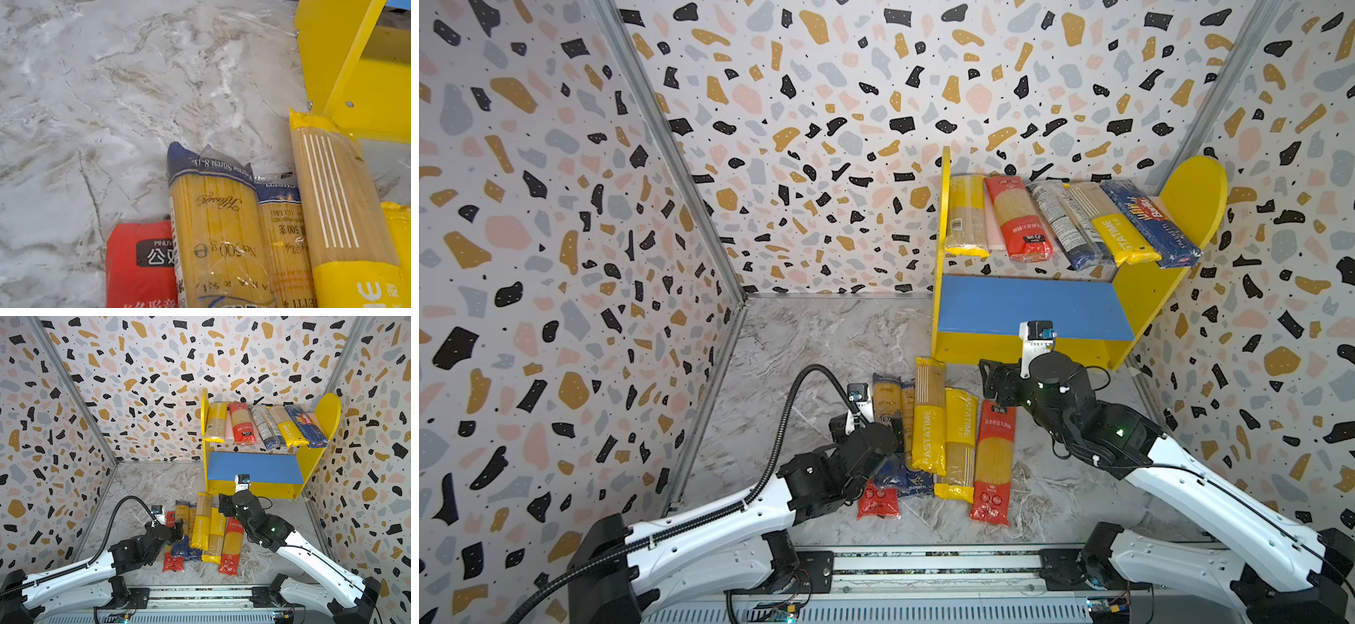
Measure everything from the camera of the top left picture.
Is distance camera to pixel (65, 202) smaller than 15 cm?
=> nope
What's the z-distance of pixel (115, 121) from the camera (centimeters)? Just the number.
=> 36.8
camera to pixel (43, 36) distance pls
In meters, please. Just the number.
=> 0.437
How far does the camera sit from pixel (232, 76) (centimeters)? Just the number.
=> 43.0
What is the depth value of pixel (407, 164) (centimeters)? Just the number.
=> 37.0
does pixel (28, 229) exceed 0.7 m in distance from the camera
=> nope
